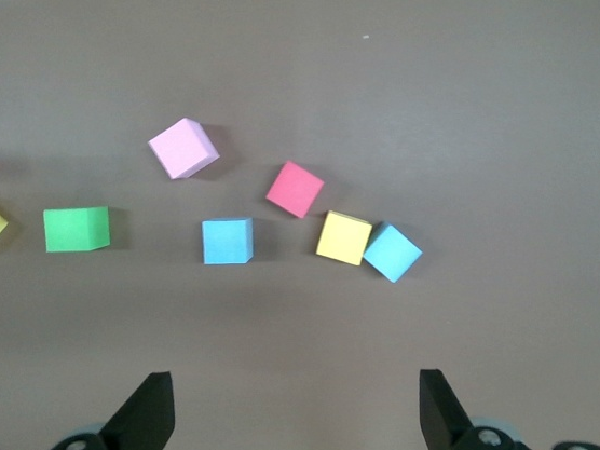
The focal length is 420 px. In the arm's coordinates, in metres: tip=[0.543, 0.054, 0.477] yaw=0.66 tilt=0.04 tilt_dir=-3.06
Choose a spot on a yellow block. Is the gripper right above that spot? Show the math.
Yellow block: at (344, 237)
Where the gripper would land: (323, 239)
Gap right in the picture ≈ 0.030 m
Gap up in the picture ≈ 0.003 m
Picture right, in the arm's axes = (cos(yaw), sin(yaw)) = (cos(0.66), sin(0.66)) = (0.790, 0.613)
Picture up, in the arm's axes = (-sin(yaw), cos(yaw)) = (-0.613, 0.790)
Move = gap right × picture right + gap up × picture up = 0.030 × (0.790, 0.613) + 0.003 × (-0.613, 0.790) = (0.022, 0.021) m
New position = tip + move = (0.543, 0.054) + (0.022, 0.021) = (0.565, 0.075) m
Length of the move = √(0.022² + 0.021²) = 0.030 m
Lined up (within 0.02 m)? 0.030 ≥ 0.02, so no
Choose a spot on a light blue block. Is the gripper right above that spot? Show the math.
Light blue block: at (392, 254)
Where the gripper would land: (323, 239)
Gap right in the picture ≈ 0.096 m
Gap up in the picture ≈ -0.020 m
Picture right, in the arm's axes = (cos(yaw), sin(yaw)) = (cos(0.66), sin(0.66)) = (0.790, 0.613)
Picture up, in the arm's axes = (-sin(yaw), cos(yaw)) = (-0.613, 0.790)
Move = gap right × picture right + gap up × picture up = 0.096 × (0.790, 0.613) + (-0.020) × (-0.613, 0.790) = (0.088, 0.043) m
New position = tip + move = (0.543, 0.054) + (0.088, 0.043) = (0.631, 0.097) m
Length of the move = √(0.088² + 0.043²) = 0.098 m
Lined up (within 0.02 m)? 0.098 ≥ 0.02, so no
